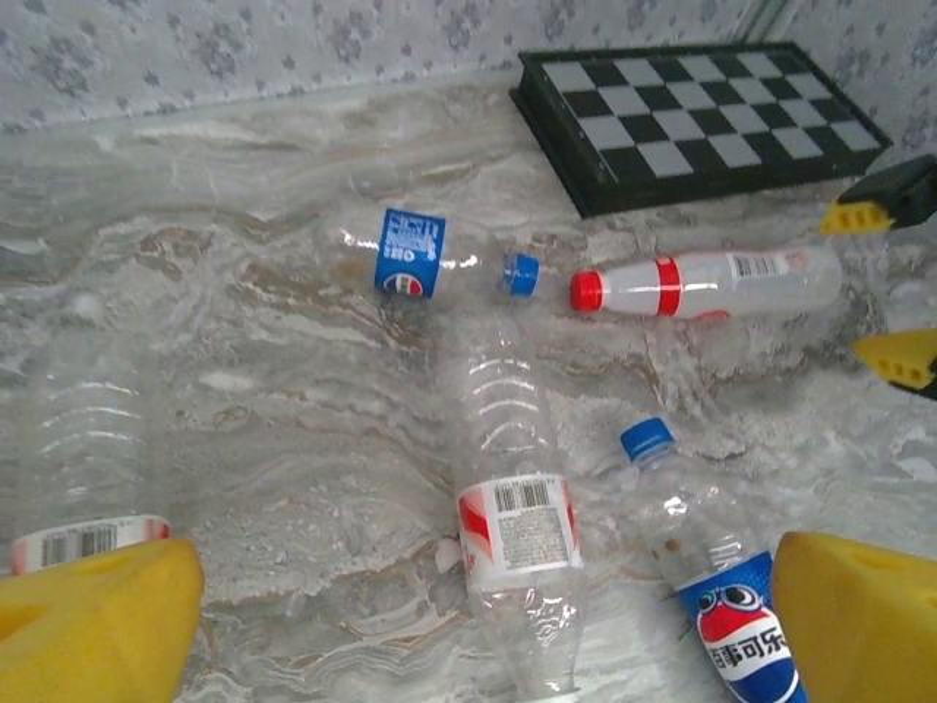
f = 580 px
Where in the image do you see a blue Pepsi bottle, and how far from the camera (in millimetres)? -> x=718, y=573, 306 mm
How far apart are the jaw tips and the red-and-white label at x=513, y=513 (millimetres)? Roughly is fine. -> 206 mm.
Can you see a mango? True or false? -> False.
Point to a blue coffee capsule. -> Blue coffee capsule not visible.
